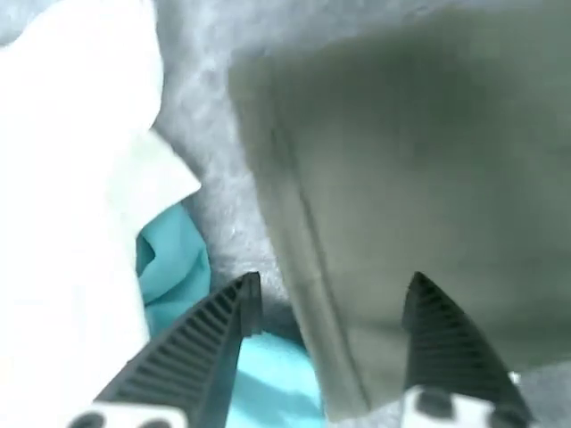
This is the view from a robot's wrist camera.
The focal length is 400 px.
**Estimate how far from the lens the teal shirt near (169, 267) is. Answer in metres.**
0.151 metres

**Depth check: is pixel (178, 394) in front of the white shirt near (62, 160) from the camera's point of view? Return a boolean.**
True

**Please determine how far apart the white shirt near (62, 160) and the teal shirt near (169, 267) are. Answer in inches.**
2.0 inches

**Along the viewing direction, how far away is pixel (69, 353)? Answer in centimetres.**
12.1 centimetres

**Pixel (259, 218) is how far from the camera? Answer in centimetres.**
17.8 centimetres

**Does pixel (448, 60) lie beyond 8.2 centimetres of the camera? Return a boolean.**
True

